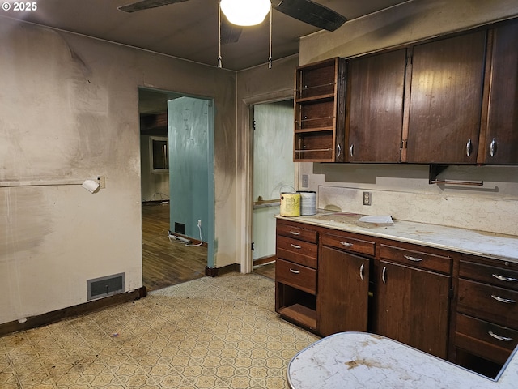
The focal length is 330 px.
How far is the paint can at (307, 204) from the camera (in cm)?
279.5
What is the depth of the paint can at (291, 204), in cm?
272.1
